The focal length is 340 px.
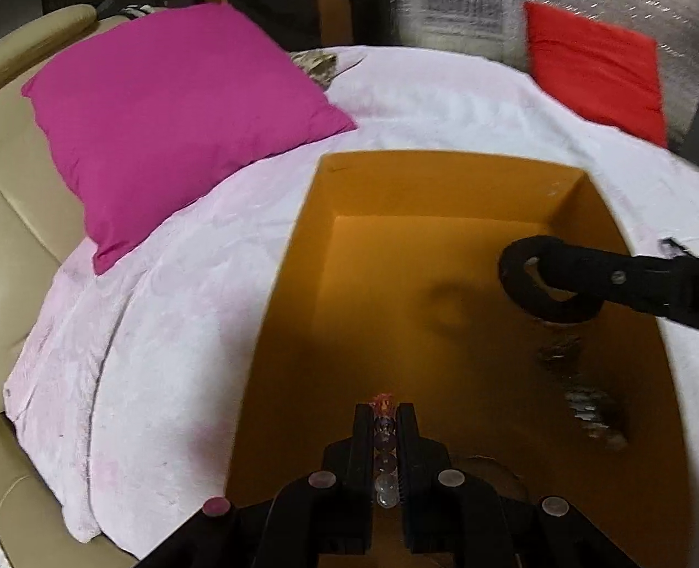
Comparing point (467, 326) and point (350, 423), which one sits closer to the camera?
point (350, 423)

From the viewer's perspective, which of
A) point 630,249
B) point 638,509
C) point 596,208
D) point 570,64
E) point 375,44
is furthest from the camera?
point 375,44

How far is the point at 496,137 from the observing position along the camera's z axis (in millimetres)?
413

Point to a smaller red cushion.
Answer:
(593,70)

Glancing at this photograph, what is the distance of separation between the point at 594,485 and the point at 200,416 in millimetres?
236

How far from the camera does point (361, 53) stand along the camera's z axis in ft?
1.819

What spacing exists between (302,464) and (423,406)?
0.072m

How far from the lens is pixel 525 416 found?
15.4cm

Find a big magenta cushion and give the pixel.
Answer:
[175, 113]

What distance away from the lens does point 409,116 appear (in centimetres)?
50.1

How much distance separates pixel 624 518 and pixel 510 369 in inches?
4.56

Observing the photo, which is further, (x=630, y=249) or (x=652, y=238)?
(x=652, y=238)

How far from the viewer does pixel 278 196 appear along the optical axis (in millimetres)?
338

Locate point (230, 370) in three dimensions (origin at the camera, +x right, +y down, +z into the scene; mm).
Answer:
(-78, 54, 205)

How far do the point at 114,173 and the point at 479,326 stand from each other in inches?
15.02

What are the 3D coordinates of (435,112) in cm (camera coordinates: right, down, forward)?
(13.3, -28.5, 49.3)

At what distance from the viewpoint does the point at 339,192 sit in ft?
0.841

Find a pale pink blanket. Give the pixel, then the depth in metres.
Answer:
(435, 107), 0.494 metres

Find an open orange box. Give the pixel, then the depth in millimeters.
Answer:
(312, 257), 218 millimeters

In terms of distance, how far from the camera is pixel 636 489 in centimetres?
10.4

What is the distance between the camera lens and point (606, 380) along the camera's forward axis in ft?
0.505
